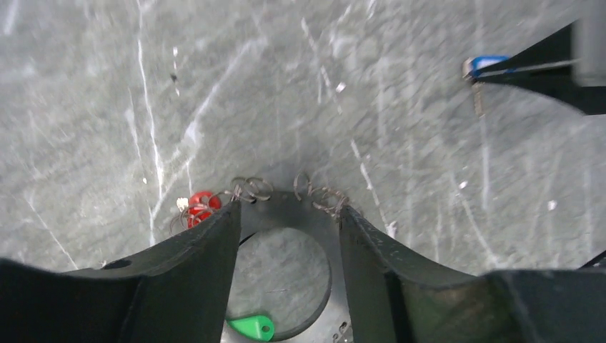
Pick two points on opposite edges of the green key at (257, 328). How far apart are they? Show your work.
True span ~ 3.0 cm
Endpoints: (233, 328), (274, 328)
Apparent span = 274 - 233 = 41 px
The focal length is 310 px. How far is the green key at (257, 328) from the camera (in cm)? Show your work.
Depth = focal length * true span / apparent span = 310 * 3.0 / 41 = 22.7 cm
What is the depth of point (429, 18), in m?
0.273
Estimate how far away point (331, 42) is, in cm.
25.1
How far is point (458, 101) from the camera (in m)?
0.279
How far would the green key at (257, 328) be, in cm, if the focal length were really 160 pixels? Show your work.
Depth = focal length * true span / apparent span = 160 * 3.0 / 41 = 11.7 cm
